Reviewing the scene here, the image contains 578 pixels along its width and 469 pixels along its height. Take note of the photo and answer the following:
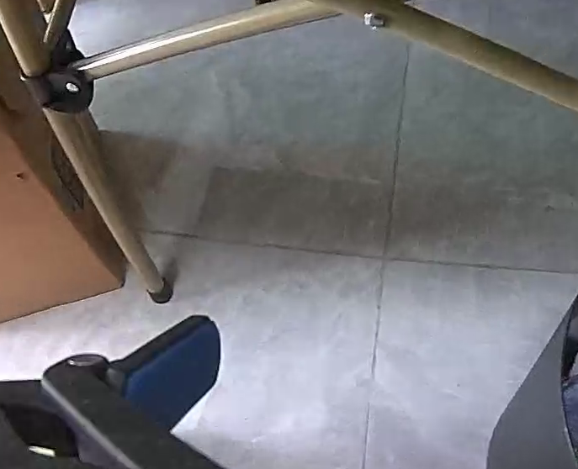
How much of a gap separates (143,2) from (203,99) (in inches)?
9.12

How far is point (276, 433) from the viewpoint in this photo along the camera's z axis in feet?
1.827

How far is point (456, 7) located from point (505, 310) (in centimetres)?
44.1

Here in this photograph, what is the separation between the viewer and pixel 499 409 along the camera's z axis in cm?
53.8

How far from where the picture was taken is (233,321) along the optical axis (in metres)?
0.614

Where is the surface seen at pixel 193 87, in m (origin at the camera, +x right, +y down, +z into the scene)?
(-0.123, -0.179, 0.768)

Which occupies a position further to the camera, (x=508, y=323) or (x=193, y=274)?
(x=193, y=274)

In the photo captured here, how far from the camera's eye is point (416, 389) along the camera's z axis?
1.834 feet

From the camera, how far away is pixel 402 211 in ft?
2.134

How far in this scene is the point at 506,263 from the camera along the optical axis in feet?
1.990

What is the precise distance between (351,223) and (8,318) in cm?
38.8

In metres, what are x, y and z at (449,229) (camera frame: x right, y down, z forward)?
(0.165, -0.004, 0.633)

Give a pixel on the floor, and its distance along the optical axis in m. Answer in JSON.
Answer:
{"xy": [343, 213], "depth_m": 0.659}

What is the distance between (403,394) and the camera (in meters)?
0.559

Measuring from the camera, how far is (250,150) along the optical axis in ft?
2.331

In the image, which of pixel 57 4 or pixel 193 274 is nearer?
pixel 57 4

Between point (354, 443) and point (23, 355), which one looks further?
point (23, 355)

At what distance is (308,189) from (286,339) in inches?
6.65
